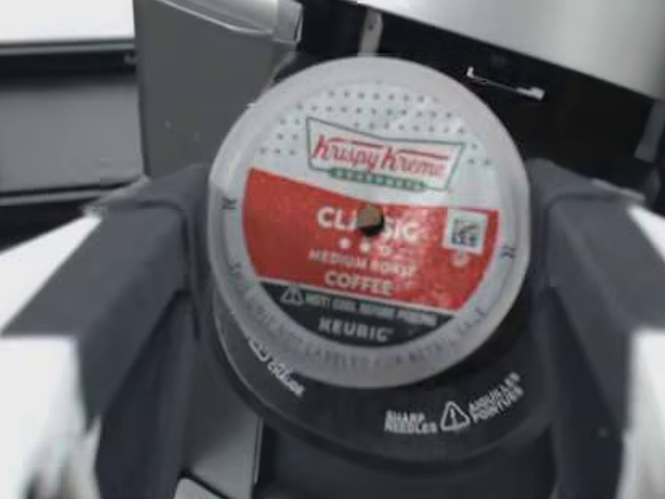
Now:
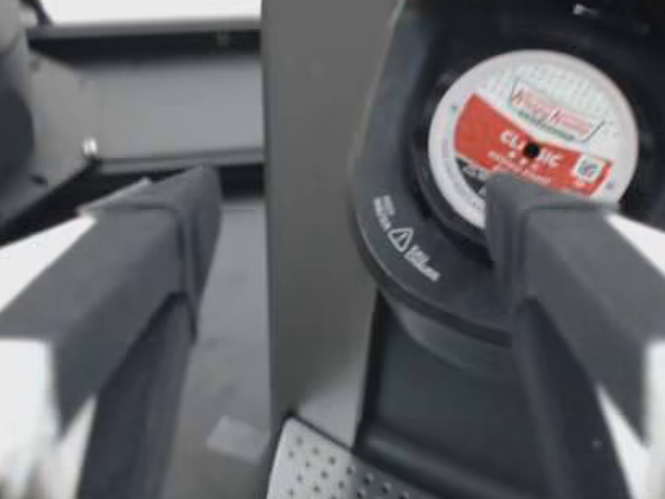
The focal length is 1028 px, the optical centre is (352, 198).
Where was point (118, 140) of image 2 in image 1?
[12, 171]
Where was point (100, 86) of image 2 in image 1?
out of view
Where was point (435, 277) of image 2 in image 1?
[301, 392]
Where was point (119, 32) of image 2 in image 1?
[17, 53]
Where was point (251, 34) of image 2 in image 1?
hidden
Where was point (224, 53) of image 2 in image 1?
[129, 75]
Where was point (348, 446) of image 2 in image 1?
out of view
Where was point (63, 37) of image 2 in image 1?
out of view
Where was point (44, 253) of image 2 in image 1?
on the gripper
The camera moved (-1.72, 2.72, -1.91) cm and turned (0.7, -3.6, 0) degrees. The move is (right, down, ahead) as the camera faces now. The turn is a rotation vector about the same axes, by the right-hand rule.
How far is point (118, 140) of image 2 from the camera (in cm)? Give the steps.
Same point in image 1: (12, 171)
Lens distortion: small
With the camera's turn undone = (12, 171) rotated by (-0.7, 3.6, 0) degrees = (82, 184)
Disparity in y = 184 - 140 = 44 px
Pixels from centre = 184 - 198 = -14 px
Depth = (focal length * move down - pixels from centre * move ahead) / disparity = (1028 * 2.72 - (-14) * (-1.91)) / 44 = (2796.16 - 26.74) / 44 = 2769.42 / 44 = 62.9 cm
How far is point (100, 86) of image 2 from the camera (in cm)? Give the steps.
Same point in image 1: out of view, so can't triangulate
Depth by eye ~ 67.5 cm
